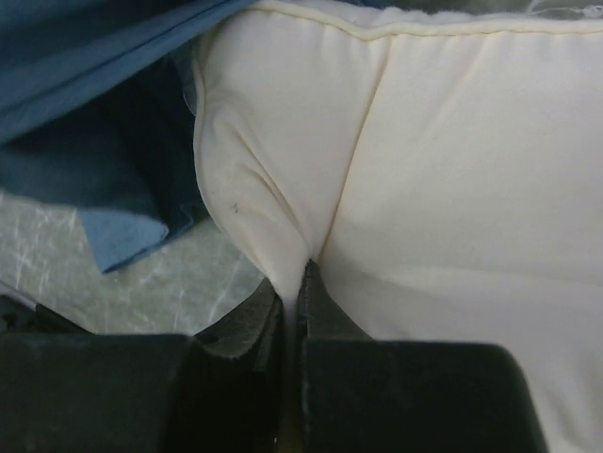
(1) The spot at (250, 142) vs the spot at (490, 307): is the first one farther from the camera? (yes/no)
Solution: No.
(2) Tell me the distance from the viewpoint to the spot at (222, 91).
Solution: Around 0.137 meters.
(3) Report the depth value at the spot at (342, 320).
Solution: Around 0.088 meters.
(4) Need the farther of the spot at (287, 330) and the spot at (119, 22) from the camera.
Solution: The spot at (119, 22).
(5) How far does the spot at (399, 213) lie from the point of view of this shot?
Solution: Around 0.163 meters.
